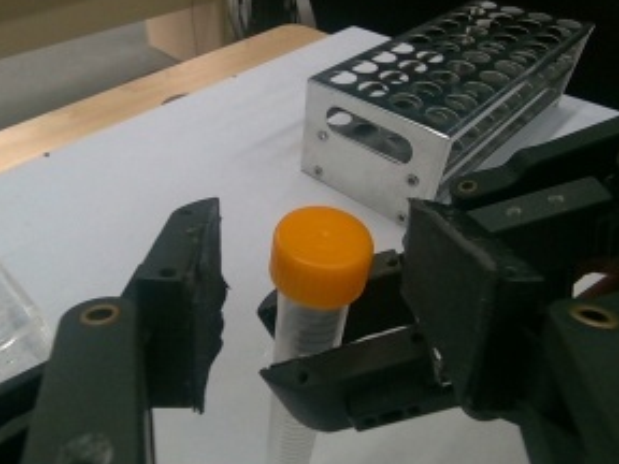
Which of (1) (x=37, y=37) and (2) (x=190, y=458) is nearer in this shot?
(2) (x=190, y=458)

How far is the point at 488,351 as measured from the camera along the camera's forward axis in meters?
0.073

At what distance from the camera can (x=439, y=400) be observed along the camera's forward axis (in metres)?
0.107

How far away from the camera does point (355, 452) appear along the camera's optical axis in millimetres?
204

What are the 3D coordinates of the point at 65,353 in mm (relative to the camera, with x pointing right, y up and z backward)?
(-32, -16, -59)

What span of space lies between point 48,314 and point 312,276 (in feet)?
0.698

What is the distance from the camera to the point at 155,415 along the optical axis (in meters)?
0.208

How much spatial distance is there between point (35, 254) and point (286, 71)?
306 mm

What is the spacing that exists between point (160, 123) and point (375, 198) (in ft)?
0.657

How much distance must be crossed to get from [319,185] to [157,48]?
84.83 inches

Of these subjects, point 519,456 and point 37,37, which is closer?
point 519,456

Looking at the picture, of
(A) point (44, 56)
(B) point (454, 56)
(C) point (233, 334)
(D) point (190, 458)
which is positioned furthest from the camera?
(A) point (44, 56)

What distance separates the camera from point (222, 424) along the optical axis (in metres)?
0.209

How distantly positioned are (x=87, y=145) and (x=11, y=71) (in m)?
2.057

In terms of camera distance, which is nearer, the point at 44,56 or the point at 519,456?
the point at 519,456

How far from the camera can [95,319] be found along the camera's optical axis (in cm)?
6.7

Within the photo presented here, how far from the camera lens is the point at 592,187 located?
0.407 ft

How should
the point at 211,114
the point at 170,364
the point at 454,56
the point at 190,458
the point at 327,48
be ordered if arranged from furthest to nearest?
1. the point at 327,48
2. the point at 211,114
3. the point at 454,56
4. the point at 190,458
5. the point at 170,364

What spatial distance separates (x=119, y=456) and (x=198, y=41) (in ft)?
6.824

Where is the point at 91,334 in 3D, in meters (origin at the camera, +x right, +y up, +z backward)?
(-0.031, -0.014, -0.063)

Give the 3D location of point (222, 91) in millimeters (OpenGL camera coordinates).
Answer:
(-83, 134, -438)

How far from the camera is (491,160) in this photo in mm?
374

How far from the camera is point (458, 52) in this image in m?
0.345
